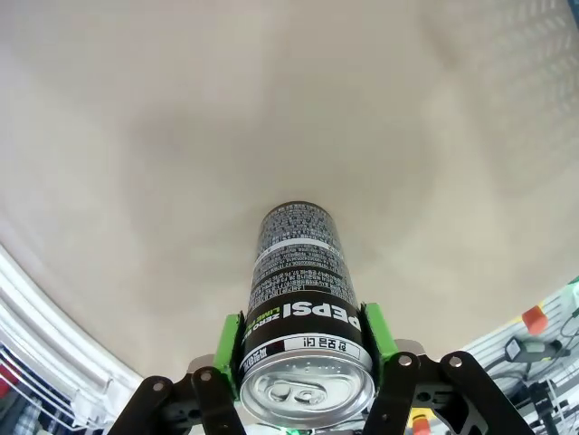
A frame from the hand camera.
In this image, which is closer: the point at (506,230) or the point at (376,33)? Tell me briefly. The point at (376,33), I think.
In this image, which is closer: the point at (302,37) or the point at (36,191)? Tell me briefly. The point at (302,37), I think.
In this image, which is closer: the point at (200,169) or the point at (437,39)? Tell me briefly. The point at (437,39), I think.
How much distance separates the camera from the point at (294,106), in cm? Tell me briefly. Looks like 20.7 cm.
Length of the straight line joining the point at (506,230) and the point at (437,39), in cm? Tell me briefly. roughly 17.7 cm
